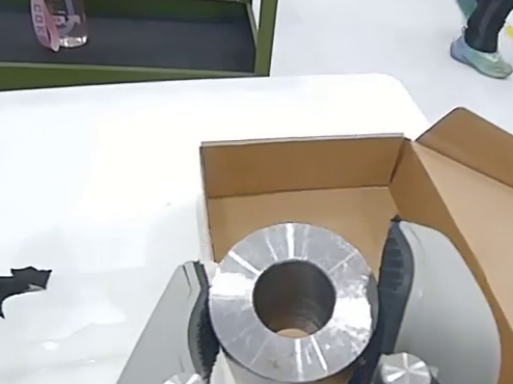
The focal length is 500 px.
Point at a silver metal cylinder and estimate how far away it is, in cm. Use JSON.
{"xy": [298, 363], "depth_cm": 10.7}
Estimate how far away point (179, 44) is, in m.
1.054
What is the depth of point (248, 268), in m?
0.117
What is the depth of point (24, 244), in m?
0.453
